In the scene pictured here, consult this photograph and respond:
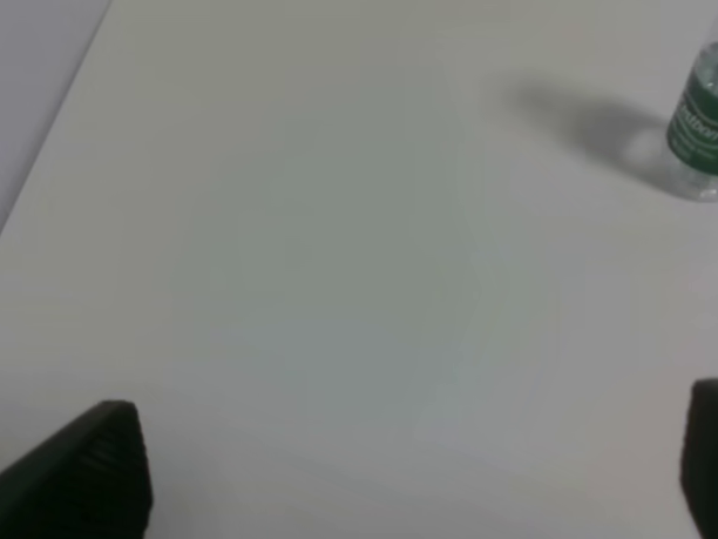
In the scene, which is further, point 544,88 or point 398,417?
point 544,88

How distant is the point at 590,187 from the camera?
1.417 feet

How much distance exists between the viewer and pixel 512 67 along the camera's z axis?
0.508m

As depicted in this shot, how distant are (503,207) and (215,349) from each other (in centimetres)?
18.7

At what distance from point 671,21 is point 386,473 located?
1.329 ft

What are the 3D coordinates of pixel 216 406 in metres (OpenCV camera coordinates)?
(-0.070, 0.067, 0.352)

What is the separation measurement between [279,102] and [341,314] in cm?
18.8

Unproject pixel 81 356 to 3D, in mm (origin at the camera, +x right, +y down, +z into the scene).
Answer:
(-144, 45, 374)

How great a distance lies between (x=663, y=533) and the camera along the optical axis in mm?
303

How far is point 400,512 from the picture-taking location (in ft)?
1.030

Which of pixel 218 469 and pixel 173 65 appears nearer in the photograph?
pixel 218 469

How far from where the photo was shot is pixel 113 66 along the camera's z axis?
1.761 ft

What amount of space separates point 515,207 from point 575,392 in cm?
12.5

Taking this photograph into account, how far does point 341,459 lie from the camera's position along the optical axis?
33.1 cm

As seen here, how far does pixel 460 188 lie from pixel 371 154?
0.210 ft

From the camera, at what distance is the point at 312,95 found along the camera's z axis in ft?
1.646

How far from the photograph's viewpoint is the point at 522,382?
13.85 inches

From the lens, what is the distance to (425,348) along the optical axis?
367 millimetres

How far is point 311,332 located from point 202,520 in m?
0.107

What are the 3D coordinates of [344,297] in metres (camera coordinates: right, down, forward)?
(-0.008, 0.015, 0.390)

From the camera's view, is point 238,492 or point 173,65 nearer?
point 238,492
